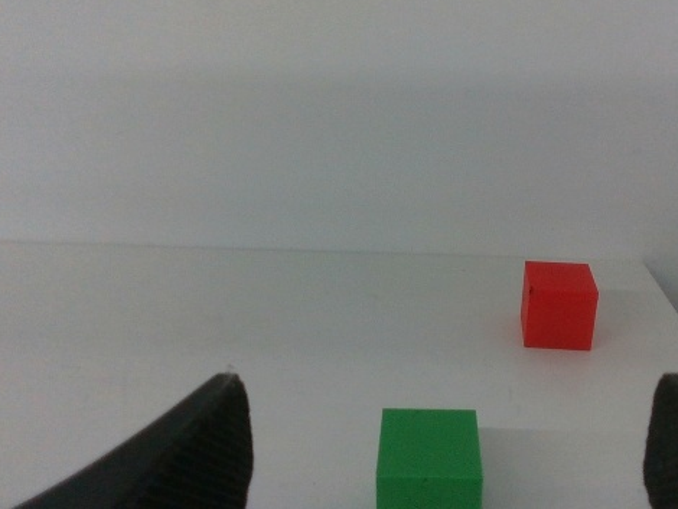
(1) Please report the distance between the lens and the green cube at (429, 454). Use m.
Solution: 0.314
(2) What's the red cube at (558, 306)'s width, in m?
Solution: 0.054
(3) I'd like to know the distance between the red cube at (558, 306) and the green cube at (429, 454). Use m.
Solution: 0.203
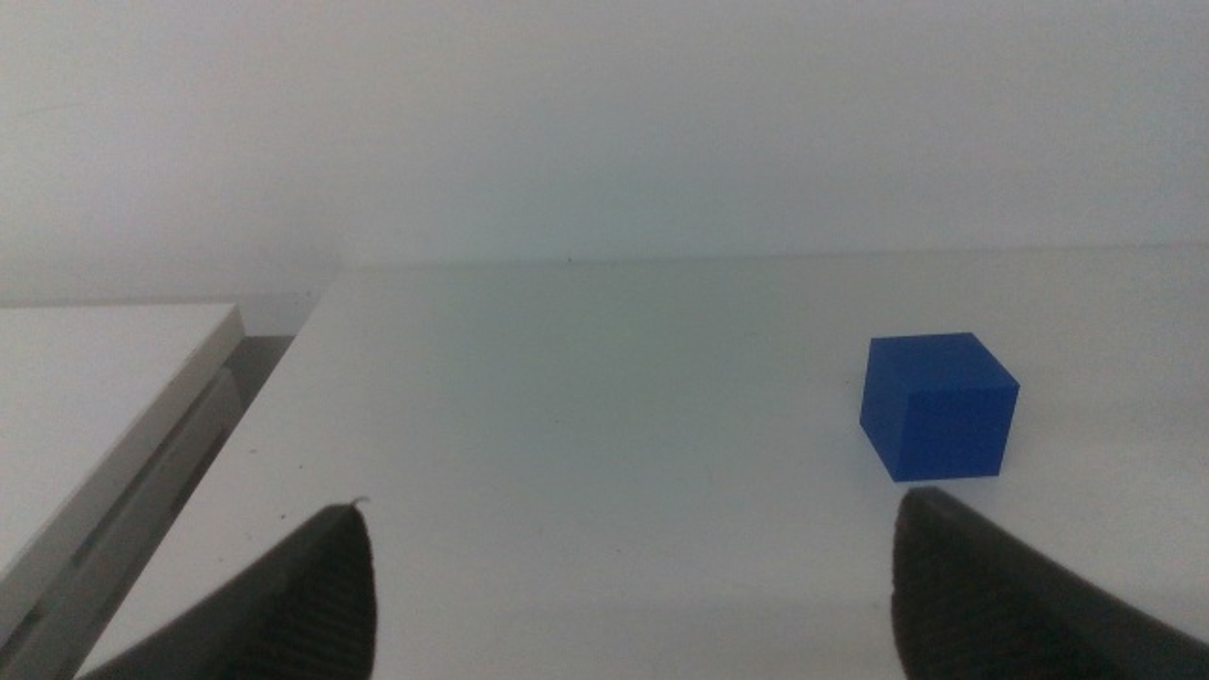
(4) Please report the distance between the lens and the white ledge. Use m.
Solution: 0.468
(5) What's the blue cube's width, in m?
Solution: 0.072
(6) I'd like to know the distance between the blue cube at (939, 405) and the white ledge at (114, 416). Use m.
Solution: 0.424
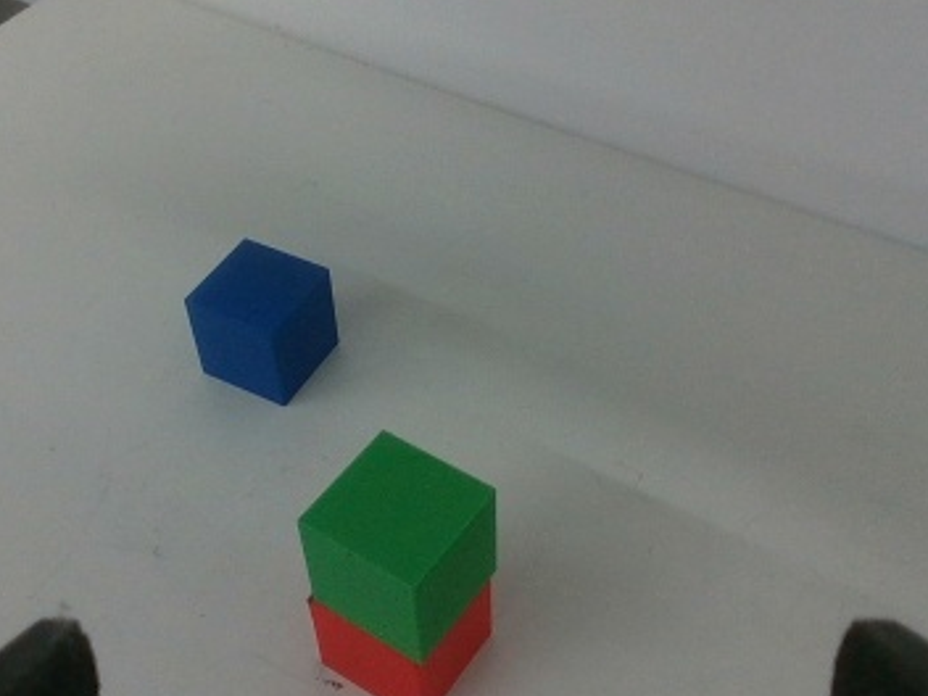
(7) Please report the distance between the lens and the blue cube. Use m.
Solution: 0.538
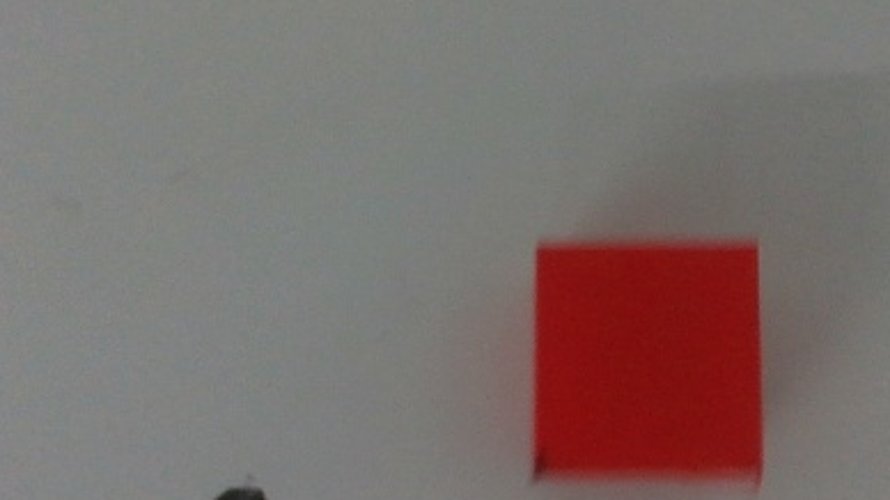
(8) Please report the distance between the lens and the red cube. Use m.
Solution: 0.228
